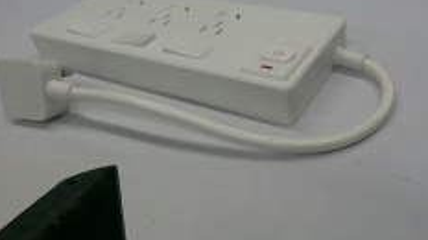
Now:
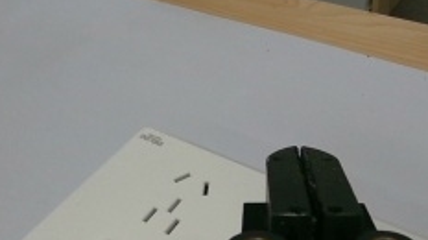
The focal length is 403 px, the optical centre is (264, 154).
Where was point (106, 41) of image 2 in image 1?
out of view
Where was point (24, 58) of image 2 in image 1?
out of view
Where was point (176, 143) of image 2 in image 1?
out of view
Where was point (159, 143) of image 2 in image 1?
out of view
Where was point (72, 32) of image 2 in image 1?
out of view
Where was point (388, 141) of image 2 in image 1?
out of view
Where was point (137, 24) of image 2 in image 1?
out of view
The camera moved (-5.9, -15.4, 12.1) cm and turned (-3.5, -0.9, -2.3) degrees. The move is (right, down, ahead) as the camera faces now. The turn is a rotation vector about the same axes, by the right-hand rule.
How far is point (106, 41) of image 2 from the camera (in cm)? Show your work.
Match in image 1: out of view, so can't triangulate
Depth by eye ≈ 32.6 cm
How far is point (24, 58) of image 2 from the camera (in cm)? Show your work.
Match in image 1: out of view, so can't triangulate
Depth by eye ≈ 32.0 cm
